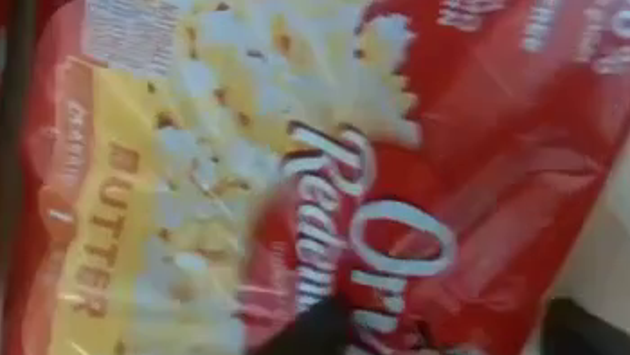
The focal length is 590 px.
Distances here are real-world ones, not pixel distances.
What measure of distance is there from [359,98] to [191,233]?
0.128 feet

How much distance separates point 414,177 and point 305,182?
1.8cm

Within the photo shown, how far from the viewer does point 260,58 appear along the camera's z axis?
9.5cm

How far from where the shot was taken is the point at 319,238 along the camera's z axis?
9.7 centimetres

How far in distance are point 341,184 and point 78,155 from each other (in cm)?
5.3

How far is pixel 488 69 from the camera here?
0.087 m

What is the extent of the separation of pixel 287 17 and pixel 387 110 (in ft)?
0.069

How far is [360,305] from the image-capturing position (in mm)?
96

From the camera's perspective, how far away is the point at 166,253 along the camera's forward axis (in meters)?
0.108

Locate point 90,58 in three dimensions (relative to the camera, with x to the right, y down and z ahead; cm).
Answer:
(-3.9, -2.1, 11.0)

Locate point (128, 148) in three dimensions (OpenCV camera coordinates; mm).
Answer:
(-32, -5, 108)

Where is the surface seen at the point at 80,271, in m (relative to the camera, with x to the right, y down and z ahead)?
(-0.045, 0.018, 0.118)

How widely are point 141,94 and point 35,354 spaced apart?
0.061 meters

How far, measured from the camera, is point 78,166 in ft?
0.382

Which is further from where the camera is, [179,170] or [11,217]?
[11,217]

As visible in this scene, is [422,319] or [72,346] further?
[72,346]

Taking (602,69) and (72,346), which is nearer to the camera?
(602,69)

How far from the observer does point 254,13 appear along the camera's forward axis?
0.094 m

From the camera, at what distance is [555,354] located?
88 millimetres

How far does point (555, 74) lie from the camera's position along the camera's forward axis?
0.085m

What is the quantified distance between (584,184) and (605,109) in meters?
0.011
